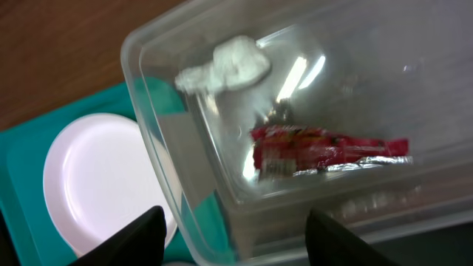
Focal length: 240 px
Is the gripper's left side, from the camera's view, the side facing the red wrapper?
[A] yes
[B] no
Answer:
[B]
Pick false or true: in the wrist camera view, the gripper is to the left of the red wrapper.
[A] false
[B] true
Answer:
[B]
